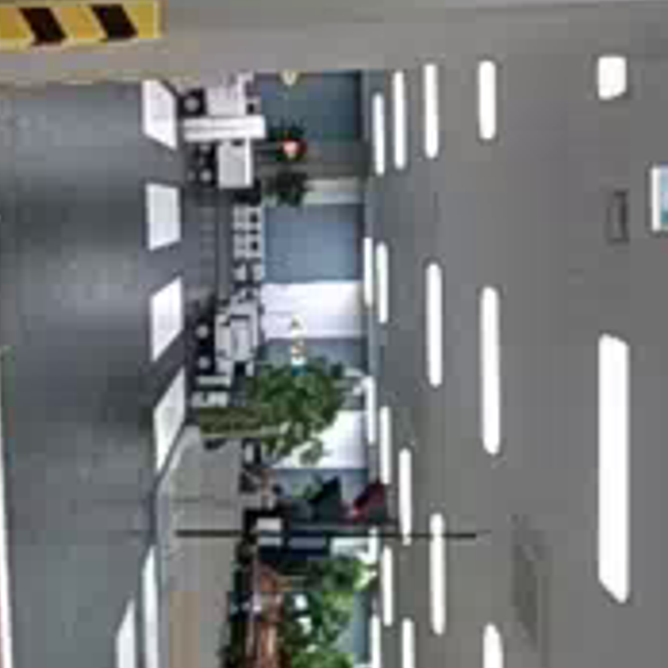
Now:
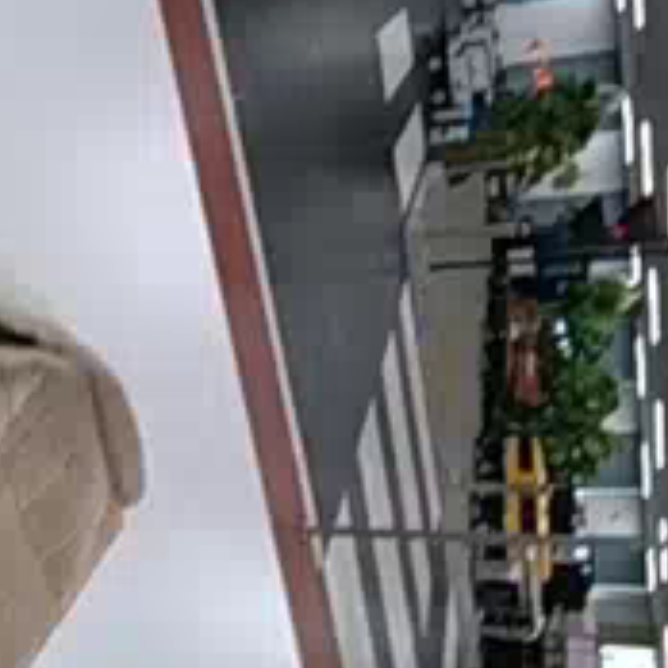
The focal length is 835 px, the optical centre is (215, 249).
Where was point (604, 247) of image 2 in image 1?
[342, 527]
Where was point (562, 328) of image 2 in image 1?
[303, 603]
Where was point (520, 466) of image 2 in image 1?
out of view
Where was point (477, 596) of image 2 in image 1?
out of view
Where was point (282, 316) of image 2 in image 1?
[14, 579]
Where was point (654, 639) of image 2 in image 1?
out of view
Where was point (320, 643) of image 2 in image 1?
out of view
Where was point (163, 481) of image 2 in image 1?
out of view
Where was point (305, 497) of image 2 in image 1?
out of view
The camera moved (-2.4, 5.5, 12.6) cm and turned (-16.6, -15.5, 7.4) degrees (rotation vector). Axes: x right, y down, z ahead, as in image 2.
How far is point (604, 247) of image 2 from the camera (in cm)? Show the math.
In image 1: (342, 527)
Lens distortion: small
Corrected for the turn = (342, 527) rotated by (16.6, 15.5, -7.4) degrees = (598, 253)
Parallax in x = 598 − 604 = -6 px, too small to triangulate
Depth by eye ≈ 620.4 cm
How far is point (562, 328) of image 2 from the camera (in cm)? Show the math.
In image 1: (303, 603)
Lens distortion: small
Corrected for the turn = (303, 603) rotated by (16.6, 15.5, -7.4) degrees = (559, 328)
Parallax in x = 559 − 562 = -3 px, too small to triangulate
Depth by eye ≈ 1275.6 cm
